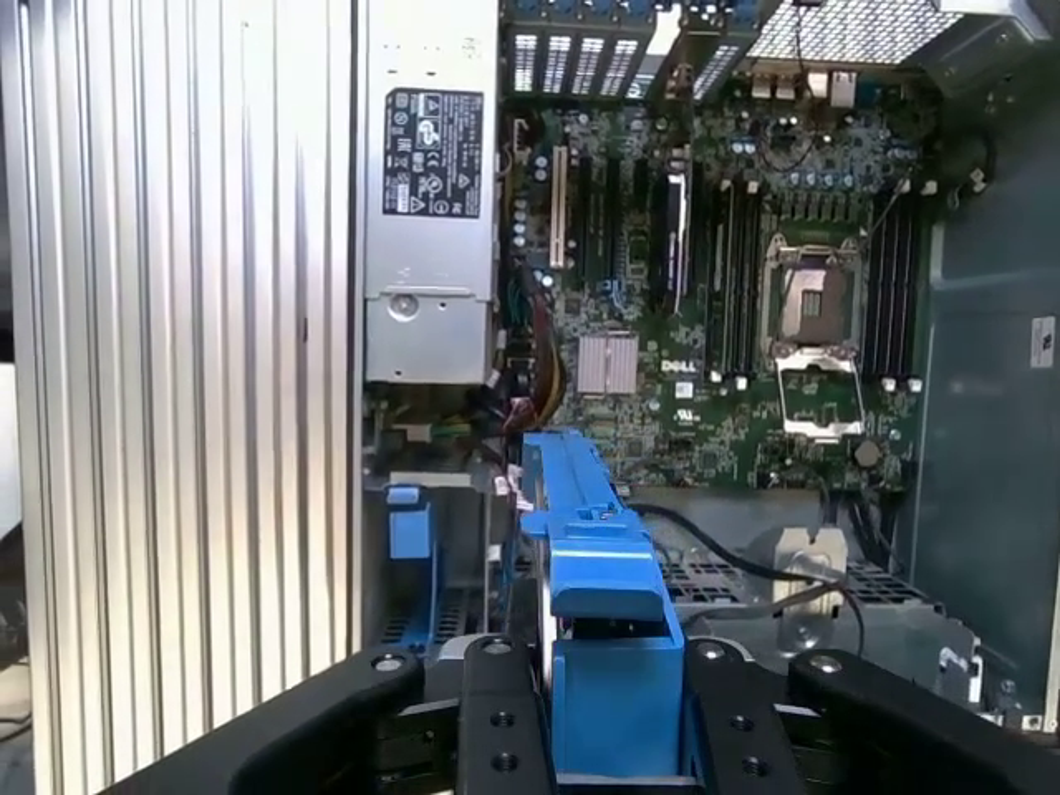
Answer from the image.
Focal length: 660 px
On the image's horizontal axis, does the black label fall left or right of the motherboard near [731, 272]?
left
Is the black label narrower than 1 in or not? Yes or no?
No.
